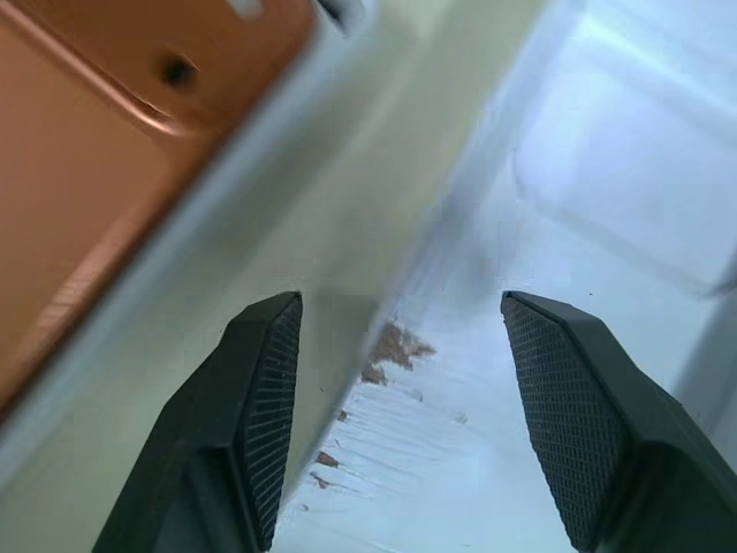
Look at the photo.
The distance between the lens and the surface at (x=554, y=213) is 5 inches.
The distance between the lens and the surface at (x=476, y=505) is 5 inches.
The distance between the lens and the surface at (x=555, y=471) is 3 inches.
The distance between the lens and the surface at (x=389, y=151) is 5 inches.
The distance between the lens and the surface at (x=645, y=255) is 5 inches.
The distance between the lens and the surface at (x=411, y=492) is 5 inches.
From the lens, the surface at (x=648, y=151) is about 5 inches away.
